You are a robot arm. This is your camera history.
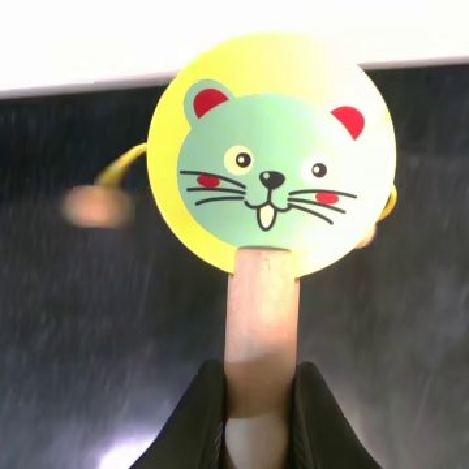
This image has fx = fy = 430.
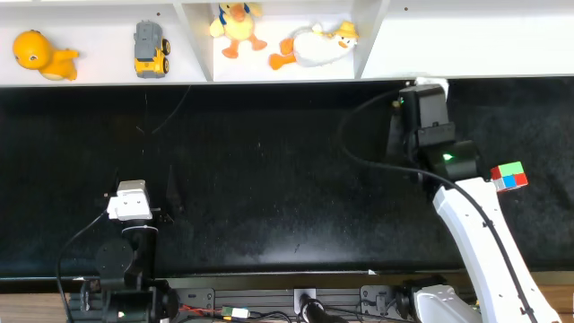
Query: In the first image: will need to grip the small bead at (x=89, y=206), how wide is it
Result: 2.4 cm
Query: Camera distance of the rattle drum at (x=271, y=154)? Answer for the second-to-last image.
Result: 7.6 cm
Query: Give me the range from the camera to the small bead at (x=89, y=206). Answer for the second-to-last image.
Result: 24.7 cm
